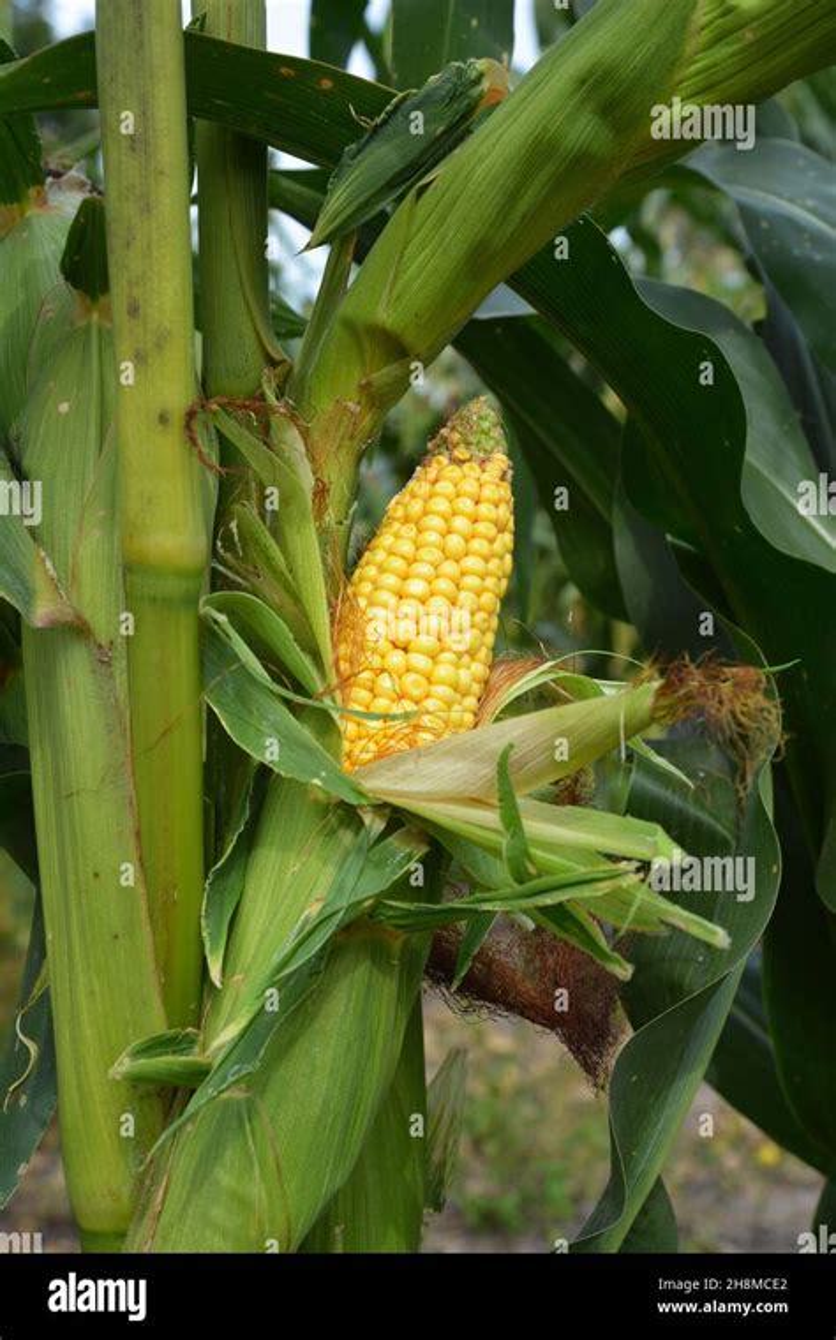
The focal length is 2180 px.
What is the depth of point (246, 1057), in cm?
57.8
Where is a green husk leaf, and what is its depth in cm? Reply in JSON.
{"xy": [529, 741], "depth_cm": 59.2}
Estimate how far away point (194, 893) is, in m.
0.611
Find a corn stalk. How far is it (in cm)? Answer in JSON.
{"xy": [85, 759], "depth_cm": 61.0}
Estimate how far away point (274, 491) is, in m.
0.616
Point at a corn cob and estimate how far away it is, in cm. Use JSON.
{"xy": [429, 596], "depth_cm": 61.3}
